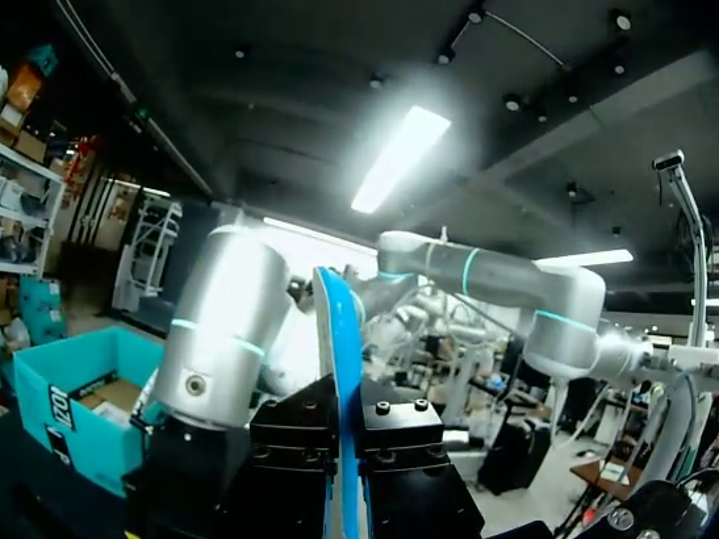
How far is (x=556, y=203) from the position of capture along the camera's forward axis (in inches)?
104.96

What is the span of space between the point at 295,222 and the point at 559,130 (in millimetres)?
4356

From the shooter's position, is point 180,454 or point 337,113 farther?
point 337,113

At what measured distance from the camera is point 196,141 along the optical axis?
3239mm

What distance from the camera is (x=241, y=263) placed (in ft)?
0.748

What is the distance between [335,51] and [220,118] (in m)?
1.962

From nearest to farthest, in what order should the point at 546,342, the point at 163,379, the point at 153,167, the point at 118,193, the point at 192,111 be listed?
the point at 163,379, the point at 546,342, the point at 192,111, the point at 118,193, the point at 153,167

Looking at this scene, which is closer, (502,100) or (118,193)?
(502,100)

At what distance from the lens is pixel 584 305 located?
1.113 feet

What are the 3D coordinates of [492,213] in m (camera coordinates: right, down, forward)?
(1.812, -0.767, 3.435)

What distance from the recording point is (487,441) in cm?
172.1

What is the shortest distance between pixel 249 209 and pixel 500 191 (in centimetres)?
419.8

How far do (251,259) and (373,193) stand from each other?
276.0 centimetres

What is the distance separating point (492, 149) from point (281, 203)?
12.539 ft

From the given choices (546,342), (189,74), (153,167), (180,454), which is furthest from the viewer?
(153,167)

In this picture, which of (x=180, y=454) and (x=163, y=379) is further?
(x=163, y=379)

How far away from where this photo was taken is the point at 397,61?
1.654 meters

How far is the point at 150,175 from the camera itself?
3428 mm

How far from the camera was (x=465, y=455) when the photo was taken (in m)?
1.567

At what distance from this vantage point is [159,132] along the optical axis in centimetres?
277.4

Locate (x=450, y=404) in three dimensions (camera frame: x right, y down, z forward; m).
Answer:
(0.708, 1.025, 1.877)

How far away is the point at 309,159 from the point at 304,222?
157.6cm

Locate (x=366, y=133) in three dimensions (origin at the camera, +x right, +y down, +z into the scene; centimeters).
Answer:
(8.1, -142.3, 266.3)
